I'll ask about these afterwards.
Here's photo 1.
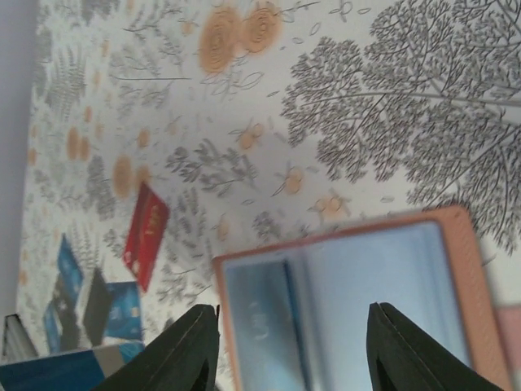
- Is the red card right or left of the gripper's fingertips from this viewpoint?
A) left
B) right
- A
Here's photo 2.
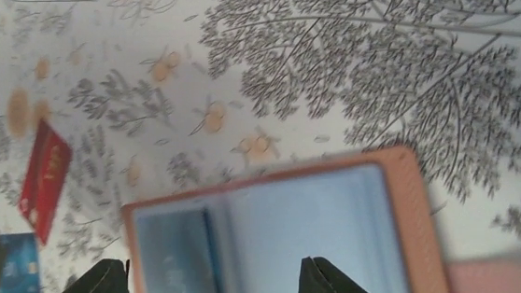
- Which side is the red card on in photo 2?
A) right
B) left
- B
